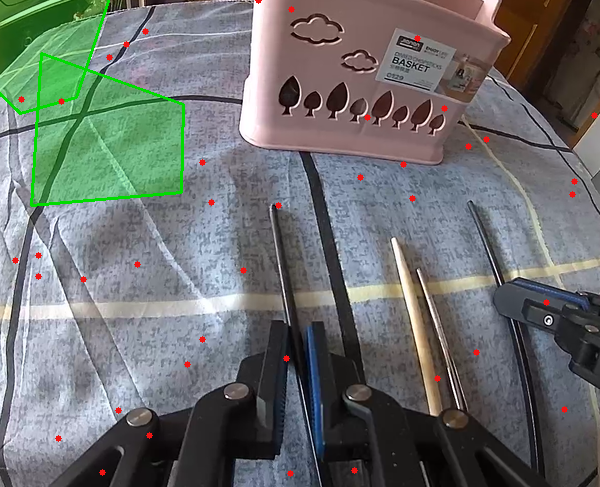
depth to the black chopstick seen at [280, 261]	5.7 inches.
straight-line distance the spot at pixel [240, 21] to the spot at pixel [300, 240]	12.5 inches.
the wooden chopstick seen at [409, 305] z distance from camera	5.5 inches.
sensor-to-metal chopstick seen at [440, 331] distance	5.3 inches.
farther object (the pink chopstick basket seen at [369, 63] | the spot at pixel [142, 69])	The spot at pixel [142, 69].
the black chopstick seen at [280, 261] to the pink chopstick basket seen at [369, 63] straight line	4.5 inches.
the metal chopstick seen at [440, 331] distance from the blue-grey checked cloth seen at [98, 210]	7.2 inches.
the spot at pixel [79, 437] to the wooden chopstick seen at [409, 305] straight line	6.3 inches.
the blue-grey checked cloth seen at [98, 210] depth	5.5 inches.
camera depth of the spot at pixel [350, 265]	5.9 inches.
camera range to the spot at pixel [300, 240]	6.0 inches.
